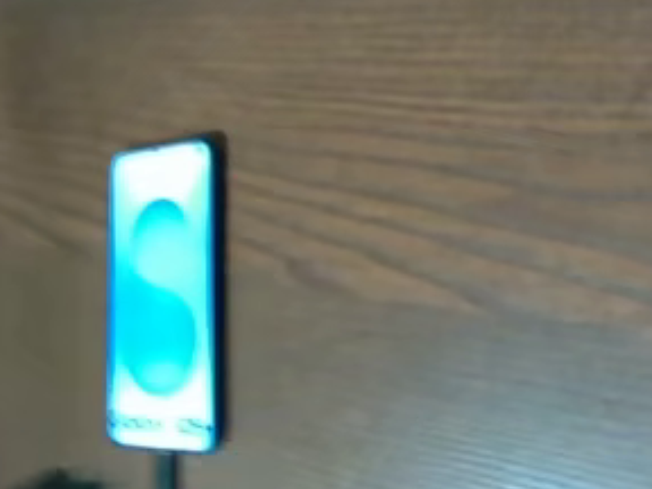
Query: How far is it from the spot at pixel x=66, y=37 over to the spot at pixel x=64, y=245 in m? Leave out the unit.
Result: 0.128
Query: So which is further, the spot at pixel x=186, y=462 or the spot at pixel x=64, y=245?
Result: spot at pixel x=64, y=245
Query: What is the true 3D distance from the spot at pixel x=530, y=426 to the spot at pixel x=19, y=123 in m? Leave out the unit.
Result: 0.369
